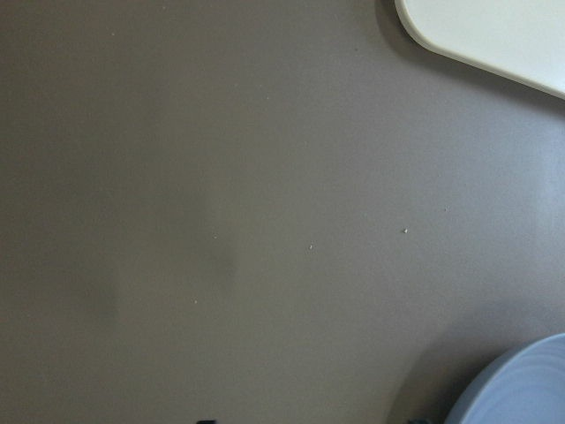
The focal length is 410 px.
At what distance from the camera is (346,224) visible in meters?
0.244

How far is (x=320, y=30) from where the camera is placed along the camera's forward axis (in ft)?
0.789

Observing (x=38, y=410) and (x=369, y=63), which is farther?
(x=369, y=63)

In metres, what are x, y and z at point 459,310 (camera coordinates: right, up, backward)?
(0.117, -0.064, -0.273)

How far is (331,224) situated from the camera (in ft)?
0.791

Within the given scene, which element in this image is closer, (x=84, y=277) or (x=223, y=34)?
(x=84, y=277)

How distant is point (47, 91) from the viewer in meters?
0.191

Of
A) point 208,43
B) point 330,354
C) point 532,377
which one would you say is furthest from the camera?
point 532,377

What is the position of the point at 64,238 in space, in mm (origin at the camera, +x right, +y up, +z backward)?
(-103, -11, -192)

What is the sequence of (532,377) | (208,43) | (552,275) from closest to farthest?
(208,43) → (532,377) → (552,275)

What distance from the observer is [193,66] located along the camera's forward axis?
21.5 centimetres

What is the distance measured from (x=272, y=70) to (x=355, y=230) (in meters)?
0.105

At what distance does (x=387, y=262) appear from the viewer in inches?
10.00

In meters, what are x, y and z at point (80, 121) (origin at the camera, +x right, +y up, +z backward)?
(-0.096, 0.044, -0.196)

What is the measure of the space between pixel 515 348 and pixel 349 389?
0.112 metres

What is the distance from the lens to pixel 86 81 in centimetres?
19.7

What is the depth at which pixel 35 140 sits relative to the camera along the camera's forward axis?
189 mm

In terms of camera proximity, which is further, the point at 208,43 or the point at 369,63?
the point at 369,63

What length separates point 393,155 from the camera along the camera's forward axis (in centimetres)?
25.7

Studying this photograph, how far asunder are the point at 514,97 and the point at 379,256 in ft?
0.520

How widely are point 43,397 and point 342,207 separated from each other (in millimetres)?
179

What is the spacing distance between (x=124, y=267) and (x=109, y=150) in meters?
0.057

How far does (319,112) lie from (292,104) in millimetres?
17
